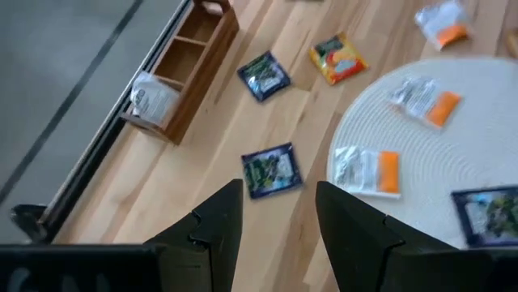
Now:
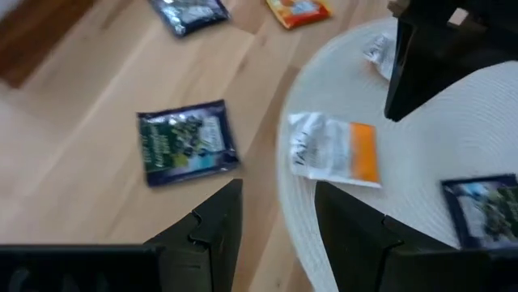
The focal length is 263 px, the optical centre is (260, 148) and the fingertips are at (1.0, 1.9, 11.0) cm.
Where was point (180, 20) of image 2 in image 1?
[259, 90]
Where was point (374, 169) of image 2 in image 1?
[396, 184]
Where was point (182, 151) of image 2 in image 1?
[268, 177]
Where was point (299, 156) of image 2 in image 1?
[341, 178]
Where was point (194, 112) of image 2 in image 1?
[273, 152]
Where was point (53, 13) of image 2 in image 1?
[192, 101]
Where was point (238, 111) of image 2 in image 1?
[300, 149]
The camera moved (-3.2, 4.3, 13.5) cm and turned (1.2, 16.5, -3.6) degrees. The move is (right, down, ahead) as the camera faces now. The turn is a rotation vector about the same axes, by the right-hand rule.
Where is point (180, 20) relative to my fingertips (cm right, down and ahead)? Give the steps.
In image 1: (259, 90)
Lens distortion: small
With the camera's turn undone = (259, 90) rotated by (-1.2, -16.5, 3.6) degrees = (185, 91)
Disparity in y = 91 − 20 = 71 px
Pixels from centre = 91 − 148 = -57 px
Depth = (focal length × move down − pixels from centre × move ahead) / disparity = (263 × 4.3 − (-57) × 13.5) / 71 = (1130.9 − (-769.5)) / 71 = 1900.4 / 71 = 26.8 cm
Right of the camera ≈ -8.3 cm
Down from the camera ≈ -13.1 cm
Offset = (right, down, depth) − fingertips = (-8.3, -13.1, 26.8) − (1.0, 1.9, 11.0) = (-9.3, -15.0, 15.8) cm
Between the fingers? no
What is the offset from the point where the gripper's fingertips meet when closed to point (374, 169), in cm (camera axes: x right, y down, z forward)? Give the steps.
In image 1: (396, 184)
Lens distortion: small
With the camera's turn undone = (396, 184) rotated by (-1.2, -16.5, 3.6) degrees = (308, 191)
Disparity in x = 308 − 374 = -66 px
Pixels from centre = 308 − 260 = 48 px
Depth = (focal length × move right − pixels from centre × move ahead) / disparity = (263 × (-3.2) − 48 × 13.5) / (-66) = (-841.6 − 648) / (-66) = -1489.6 / (-66) = 22.6 cm
Right of the camera = (x − centre x) × depth / focal length = (374 − 260) × 22.6 / 263 = 9.8 cm
Down from the camera = (y − centre y) × depth / focal length = (169 − 148) × 22.6 / 263 = 1.8 cm
Offset = (right, down, depth) − fingertips = (9.8, 1.8, 22.6) − (1.0, 1.9, 11.0) = (8.8, -0.1, 11.6) cm
Between the fingers? no
